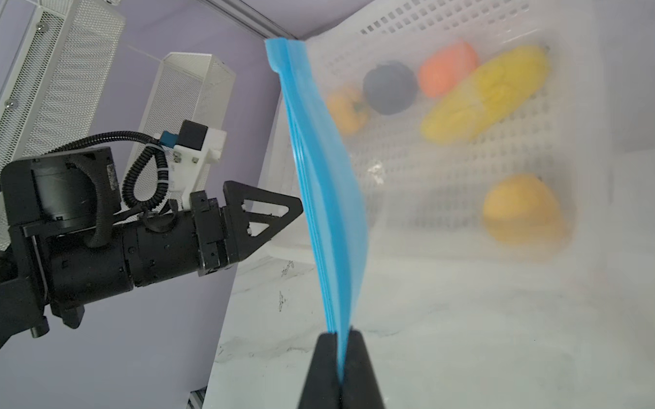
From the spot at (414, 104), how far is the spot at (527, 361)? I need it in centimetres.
~26.9 cm
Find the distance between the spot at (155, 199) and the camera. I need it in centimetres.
~30.4 cm
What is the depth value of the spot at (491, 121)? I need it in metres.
~0.317 m
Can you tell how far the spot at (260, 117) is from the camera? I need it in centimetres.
~72.8 cm
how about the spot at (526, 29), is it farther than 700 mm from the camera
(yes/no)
no
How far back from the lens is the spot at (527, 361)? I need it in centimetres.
~27.4 cm
